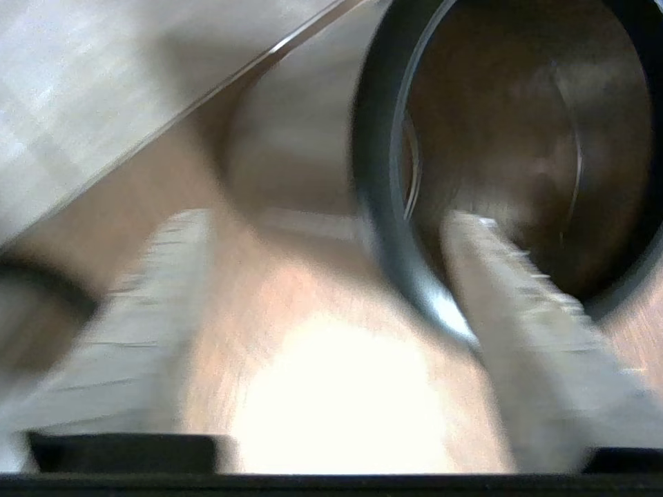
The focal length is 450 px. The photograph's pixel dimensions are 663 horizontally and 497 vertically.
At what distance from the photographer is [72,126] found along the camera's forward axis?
412 millimetres

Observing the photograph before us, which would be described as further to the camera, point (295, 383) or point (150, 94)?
point (295, 383)

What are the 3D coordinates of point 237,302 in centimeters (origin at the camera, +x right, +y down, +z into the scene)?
(-10.7, 6.1, 49.5)

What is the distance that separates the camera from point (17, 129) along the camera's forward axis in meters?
0.394

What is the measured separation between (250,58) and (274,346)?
32.4 cm

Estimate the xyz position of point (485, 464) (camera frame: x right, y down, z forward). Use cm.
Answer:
(22.3, 31.6, 66.8)

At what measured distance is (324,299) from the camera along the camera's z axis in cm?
53.7

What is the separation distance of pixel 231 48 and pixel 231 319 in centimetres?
29.4

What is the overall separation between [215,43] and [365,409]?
0.469m

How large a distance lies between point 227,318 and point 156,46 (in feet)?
0.966

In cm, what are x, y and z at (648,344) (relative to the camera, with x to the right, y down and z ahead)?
(51.1, 15.6, 76.2)

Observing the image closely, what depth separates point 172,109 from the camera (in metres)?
0.447

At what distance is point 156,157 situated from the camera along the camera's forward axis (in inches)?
17.54

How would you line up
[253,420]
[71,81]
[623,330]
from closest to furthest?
[71,81] < [253,420] < [623,330]

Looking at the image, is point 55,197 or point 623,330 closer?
point 55,197

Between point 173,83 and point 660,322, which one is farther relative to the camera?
point 660,322

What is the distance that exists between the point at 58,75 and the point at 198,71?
13.4cm

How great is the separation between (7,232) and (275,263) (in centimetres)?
27.1

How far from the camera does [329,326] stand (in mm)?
543

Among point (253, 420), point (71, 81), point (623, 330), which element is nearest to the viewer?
point (71, 81)

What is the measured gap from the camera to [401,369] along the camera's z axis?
0.591 metres

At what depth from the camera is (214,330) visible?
488 mm

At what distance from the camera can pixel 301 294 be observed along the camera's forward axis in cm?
52.4
